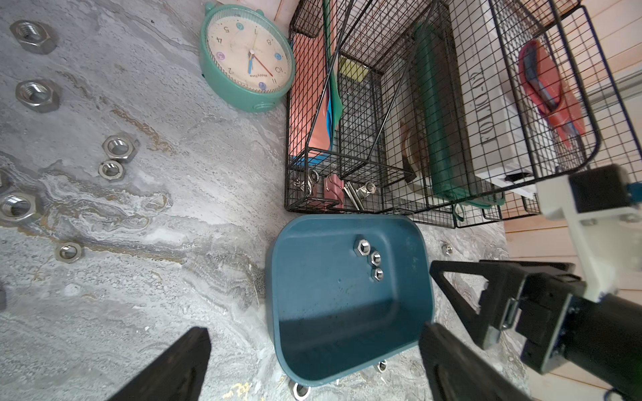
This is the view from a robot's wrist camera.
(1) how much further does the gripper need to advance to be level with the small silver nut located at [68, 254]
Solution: Something like 10.0 centimeters.
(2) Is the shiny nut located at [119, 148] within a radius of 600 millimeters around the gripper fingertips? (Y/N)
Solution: Y
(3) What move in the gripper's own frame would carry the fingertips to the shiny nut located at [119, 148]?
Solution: In the end effector's frame, the offset from the fingertips to the shiny nut located at [119, 148] is 20.5 centimeters to the left, 3.2 centimeters up and 17.3 centimeters forward.
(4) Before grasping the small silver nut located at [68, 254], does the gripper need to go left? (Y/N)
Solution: Y
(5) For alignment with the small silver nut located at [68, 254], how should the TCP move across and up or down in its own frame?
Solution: Move the gripper 22.3 centimeters to the left and 4.0 centimeters down.
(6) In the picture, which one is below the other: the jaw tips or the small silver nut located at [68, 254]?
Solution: In the picture, the jaw tips are below the small silver nut located at [68, 254].
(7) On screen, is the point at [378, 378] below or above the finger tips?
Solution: The point at [378, 378] appears below the finger tips in the image.
